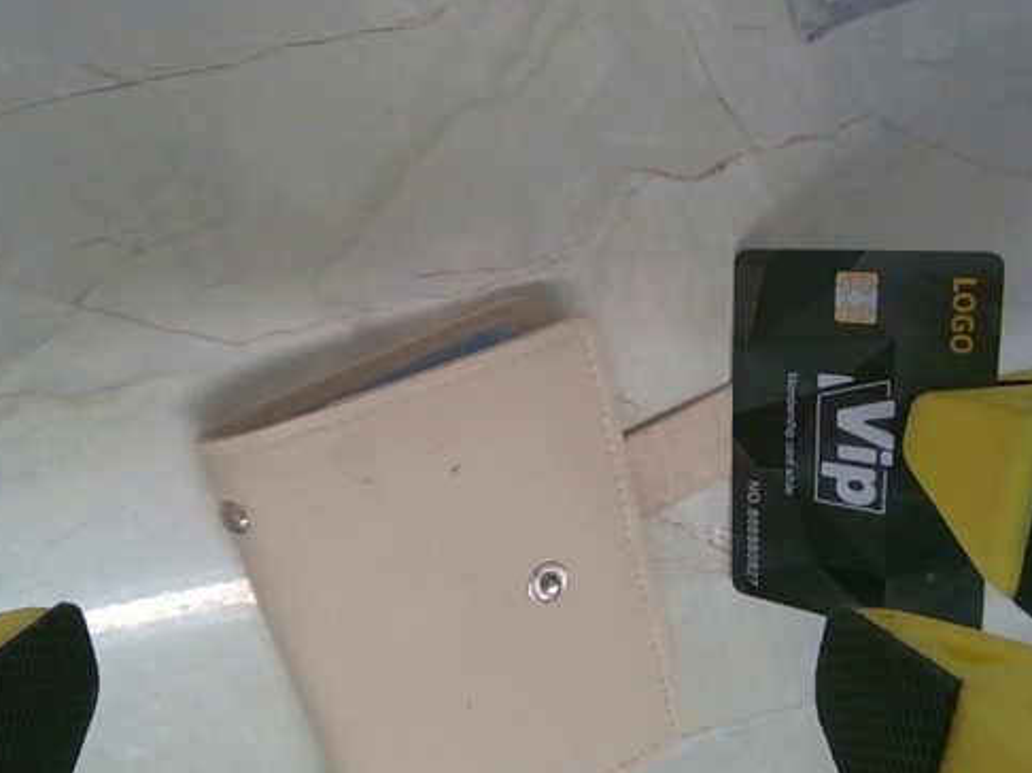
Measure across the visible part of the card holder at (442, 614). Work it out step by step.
Actual size ≈ 8.0 cm
Edge pixels: (276, 642), (640, 514)
Size in the image = √((640 − 276)² + (642 − 514)²) = 386 px
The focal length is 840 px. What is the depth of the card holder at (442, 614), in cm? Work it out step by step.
Distance from the camera = focal length × actual size ÷ size in the image = 840 × 8.0 ÷ 386 = 17.4 cm
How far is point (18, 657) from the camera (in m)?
0.078
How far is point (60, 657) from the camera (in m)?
0.086
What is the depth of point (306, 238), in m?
0.161
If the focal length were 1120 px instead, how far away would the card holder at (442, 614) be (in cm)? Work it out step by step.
Distance from the camera = focal length × actual size ÷ size in the image = 1120 × 8.0 ÷ 386 = 23.2 cm
